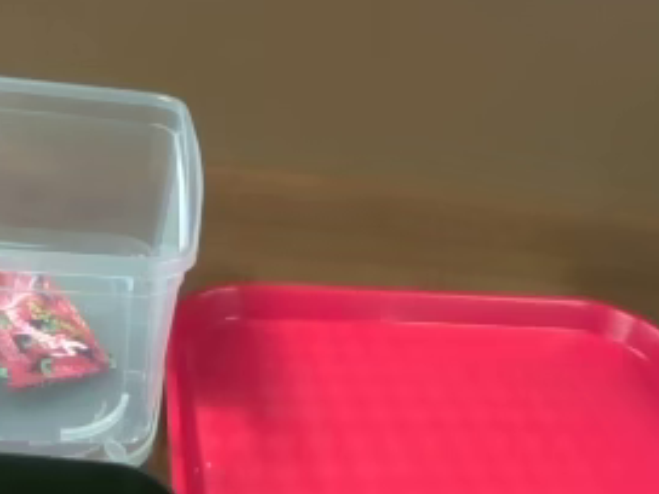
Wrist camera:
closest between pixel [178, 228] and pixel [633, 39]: Pixel [178, 228]
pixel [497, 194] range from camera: 64.6 cm
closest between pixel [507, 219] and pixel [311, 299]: Pixel [311, 299]
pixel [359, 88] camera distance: 60.8 cm
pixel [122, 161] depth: 42.7 cm
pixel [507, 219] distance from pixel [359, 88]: 15.0 cm
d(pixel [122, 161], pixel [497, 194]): 33.1 cm
